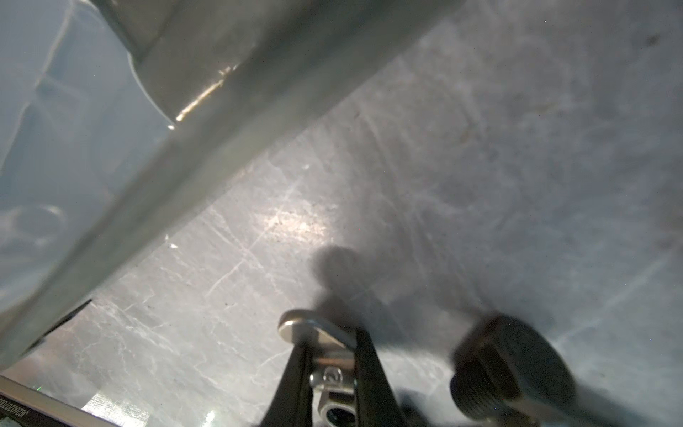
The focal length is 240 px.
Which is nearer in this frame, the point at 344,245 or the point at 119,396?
the point at 344,245

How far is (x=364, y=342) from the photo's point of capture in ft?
0.28

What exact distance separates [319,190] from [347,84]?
1.15 inches

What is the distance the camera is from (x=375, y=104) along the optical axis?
62 millimetres

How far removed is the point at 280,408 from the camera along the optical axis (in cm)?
6.0

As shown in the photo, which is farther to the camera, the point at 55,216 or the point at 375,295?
the point at 55,216

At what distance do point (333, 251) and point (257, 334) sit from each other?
0.06 meters

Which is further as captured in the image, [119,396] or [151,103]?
[119,396]

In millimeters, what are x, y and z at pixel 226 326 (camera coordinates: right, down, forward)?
(-52, 54, 115)

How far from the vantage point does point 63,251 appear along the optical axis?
119 millimetres

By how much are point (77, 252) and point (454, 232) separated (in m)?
0.17

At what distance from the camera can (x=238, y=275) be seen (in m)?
0.10

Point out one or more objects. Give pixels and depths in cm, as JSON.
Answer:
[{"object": "blurred black screw", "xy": [513, 365], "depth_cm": 6.3}, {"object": "small shiny silver wing nut", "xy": [314, 331], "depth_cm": 8.0}]

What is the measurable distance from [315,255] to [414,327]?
0.04 meters

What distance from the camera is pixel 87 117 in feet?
0.28

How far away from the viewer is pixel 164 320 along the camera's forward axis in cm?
12.6

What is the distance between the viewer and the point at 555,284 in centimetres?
6.9

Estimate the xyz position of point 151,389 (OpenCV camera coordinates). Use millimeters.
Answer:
(-124, 116, 163)
